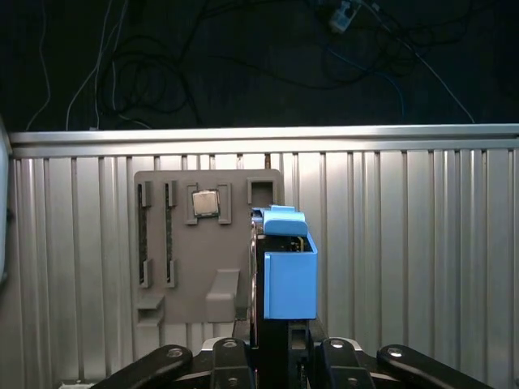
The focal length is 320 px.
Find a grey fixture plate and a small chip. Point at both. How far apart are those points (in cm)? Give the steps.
Grey fixture plate: at (182, 268), depth ~ 45.4 cm
Small chip: at (205, 203), depth ~ 44.1 cm
Gap across the image ~ 9.9 cm
Depth gap = 45.4 - 44.1 = 1.3 cm
Distance = sqrt(gap across the image**2 + depth gap**2) = sqrt(9.9**2 + 1.3**2) = 10.0 cm
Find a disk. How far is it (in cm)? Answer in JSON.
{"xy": [288, 275], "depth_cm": 11.6}
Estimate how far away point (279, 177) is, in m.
0.46
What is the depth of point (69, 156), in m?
0.46
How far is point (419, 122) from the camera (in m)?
1.30
